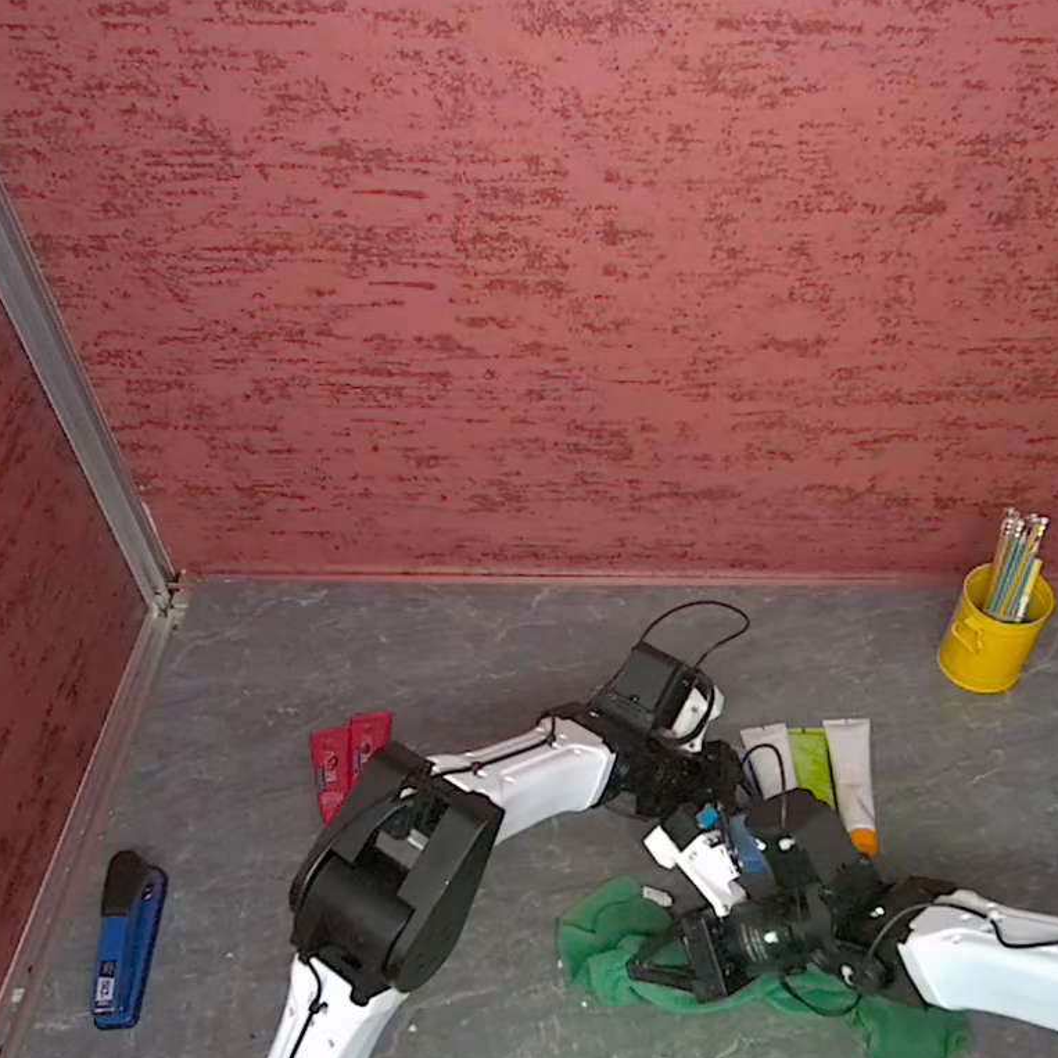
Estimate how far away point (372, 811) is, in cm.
61.3
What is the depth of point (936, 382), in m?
1.043
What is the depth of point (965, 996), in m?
0.613
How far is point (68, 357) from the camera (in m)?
1.014
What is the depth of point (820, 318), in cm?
98.6
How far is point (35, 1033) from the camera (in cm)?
88.8
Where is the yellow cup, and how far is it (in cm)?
(982, 652), 108.1 cm
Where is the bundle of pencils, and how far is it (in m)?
(1024, 535), 1.054 m
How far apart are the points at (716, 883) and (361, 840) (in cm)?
31.1
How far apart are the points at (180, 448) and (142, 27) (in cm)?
42.8
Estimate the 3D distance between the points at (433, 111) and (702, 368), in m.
0.349
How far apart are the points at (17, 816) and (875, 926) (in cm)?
81.3
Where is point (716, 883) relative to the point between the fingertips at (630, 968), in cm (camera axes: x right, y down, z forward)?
6.7, -7.9, -4.0
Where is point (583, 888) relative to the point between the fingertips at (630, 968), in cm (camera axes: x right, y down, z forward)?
-4.1, -3.8, 13.7
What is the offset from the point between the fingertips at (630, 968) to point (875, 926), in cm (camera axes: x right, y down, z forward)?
15.6, -7.9, -17.6
